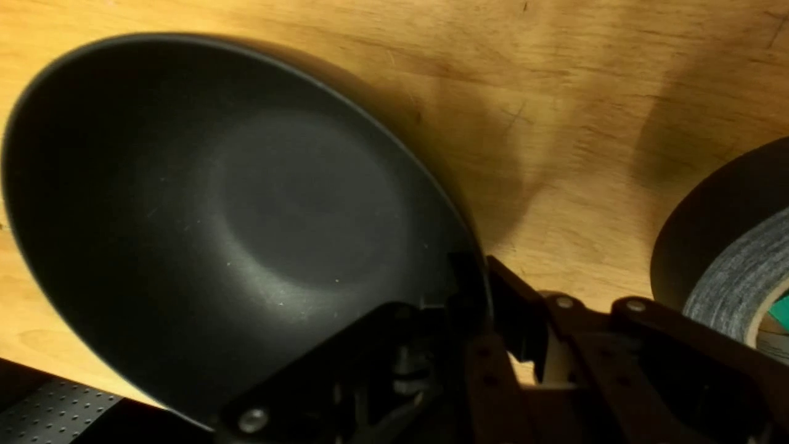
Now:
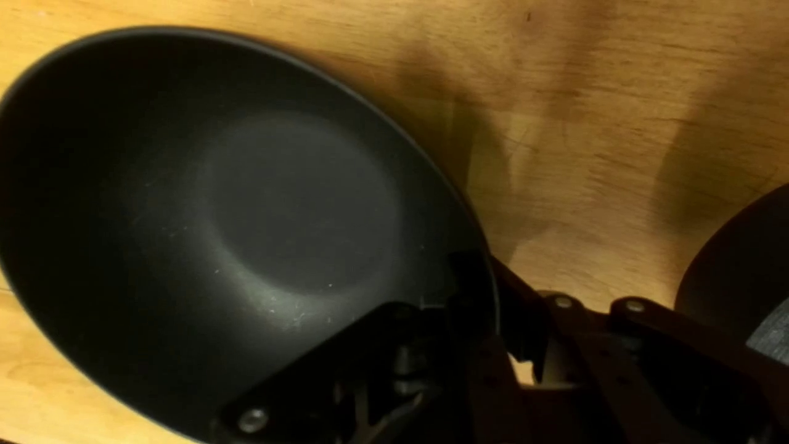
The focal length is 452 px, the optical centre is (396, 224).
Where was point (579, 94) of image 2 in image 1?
[568, 73]
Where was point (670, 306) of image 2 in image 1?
[648, 263]
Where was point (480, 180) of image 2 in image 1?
[482, 148]
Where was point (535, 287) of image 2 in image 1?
[529, 244]
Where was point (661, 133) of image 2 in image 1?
[638, 108]
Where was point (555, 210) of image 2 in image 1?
[547, 175]
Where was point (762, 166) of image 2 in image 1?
[725, 137]
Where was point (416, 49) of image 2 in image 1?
[428, 34]
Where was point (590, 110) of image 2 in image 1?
[577, 87]
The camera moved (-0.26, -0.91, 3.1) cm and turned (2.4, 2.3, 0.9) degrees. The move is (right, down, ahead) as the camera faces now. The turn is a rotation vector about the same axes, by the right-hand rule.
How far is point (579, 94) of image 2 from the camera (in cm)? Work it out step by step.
In image 1: (568, 73)
Lens distortion: small
With the camera's turn undone = (568, 73) rotated by (-2.4, -2.3, -0.9) degrees = (543, 93)
Shift in x = 543 - 579 = -36 px
Pixels from centre = 543 - 396 = 147 px
Depth = (focal length * move right - pixels from centre * move ahead) / shift = (452 * (-0.26) - 147 * 3.1) / (-36) = (-117.52 - 455.7) / (-36) = -573.22 / (-36) = 15.9 cm
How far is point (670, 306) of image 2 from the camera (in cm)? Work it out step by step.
In image 1: (648, 263)
Lens distortion: small
With the camera's turn undone = (648, 263) rotated by (-2.4, -2.3, -0.9) degrees = (626, 277)
Shift in x = 626 - 670 = -44 px
Pixels from centre = 626 - 396 = 230 px
Depth = (focal length * move right - pixels from centre * move ahead) / shift = (452 * (-0.26) - 230 * 3.1) / (-44) = (-117.52 - 713) / (-44) = -830.52 / (-44) = 18.9 cm
